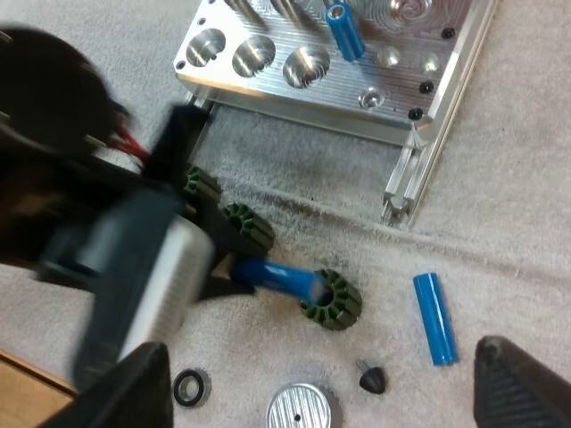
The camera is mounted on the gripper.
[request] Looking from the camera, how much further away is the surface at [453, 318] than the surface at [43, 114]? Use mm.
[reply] About 193 mm.
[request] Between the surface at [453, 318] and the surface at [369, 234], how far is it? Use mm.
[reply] Just about 92 mm.
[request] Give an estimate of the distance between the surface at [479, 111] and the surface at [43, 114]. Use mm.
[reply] I get 343 mm.
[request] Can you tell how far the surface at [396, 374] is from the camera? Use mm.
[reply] Estimated at 400 mm.
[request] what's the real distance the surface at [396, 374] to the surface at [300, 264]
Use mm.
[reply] Straight line: 117 mm.
